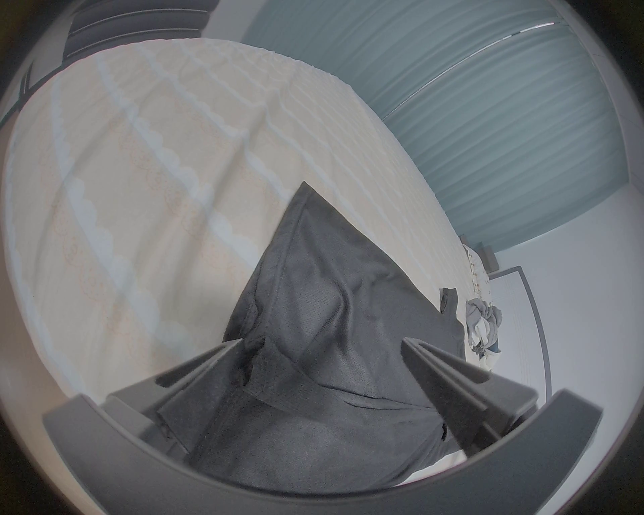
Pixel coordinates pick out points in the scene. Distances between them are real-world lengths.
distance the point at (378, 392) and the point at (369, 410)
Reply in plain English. Around 2.4 centimetres, point to point.
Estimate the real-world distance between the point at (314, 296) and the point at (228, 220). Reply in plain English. About 9.1 centimetres apart.
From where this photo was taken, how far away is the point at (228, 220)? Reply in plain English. I'd estimate 12.4 centimetres.
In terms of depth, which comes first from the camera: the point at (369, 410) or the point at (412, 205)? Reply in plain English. That's the point at (369, 410).
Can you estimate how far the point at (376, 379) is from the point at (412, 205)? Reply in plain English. Close to 48.8 centimetres.
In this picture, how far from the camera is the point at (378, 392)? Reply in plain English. Roughly 15.0 centimetres.
